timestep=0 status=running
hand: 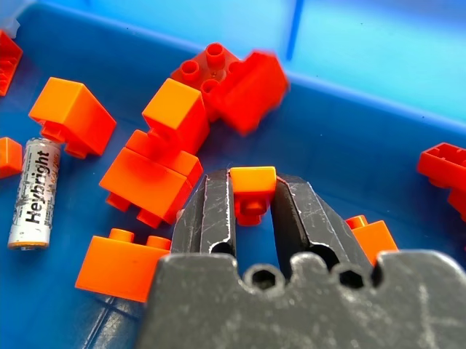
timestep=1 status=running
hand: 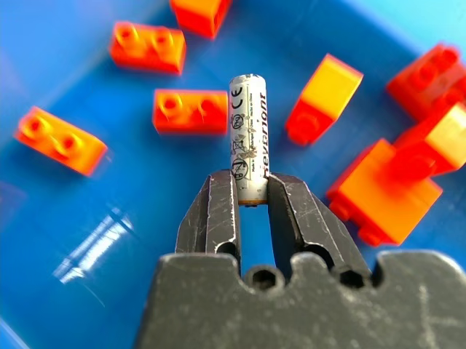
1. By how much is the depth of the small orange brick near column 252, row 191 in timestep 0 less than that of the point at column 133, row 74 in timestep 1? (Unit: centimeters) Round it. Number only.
3
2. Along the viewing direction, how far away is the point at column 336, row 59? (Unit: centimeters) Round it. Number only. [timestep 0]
12
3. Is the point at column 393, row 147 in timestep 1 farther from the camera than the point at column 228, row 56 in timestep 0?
No.
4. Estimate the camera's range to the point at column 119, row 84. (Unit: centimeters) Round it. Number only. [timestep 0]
15
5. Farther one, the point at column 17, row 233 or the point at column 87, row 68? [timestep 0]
point at column 87, row 68
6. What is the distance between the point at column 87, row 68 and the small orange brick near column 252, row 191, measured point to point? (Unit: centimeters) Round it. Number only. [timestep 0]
12
